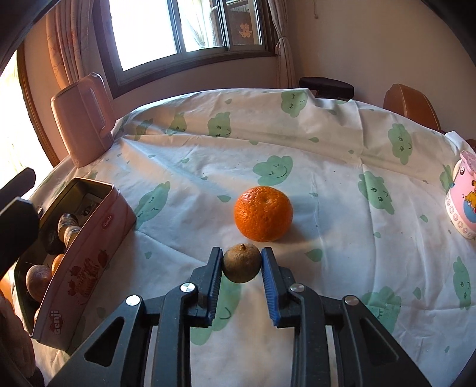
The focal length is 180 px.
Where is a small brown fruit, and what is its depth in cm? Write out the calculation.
Location: (242, 260)
Edges: (241, 283), (243, 243)
Size in pixels = sqrt((243 - 241)^2 + (283 - 243)^2) = 40 px
Real size: about 2.5 cm
Depth = focal length * real size / size in pixels = 180 * 2.5 / 40 = 11.2 cm
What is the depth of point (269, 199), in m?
0.13
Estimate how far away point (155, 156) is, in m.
0.26
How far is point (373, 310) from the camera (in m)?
0.09
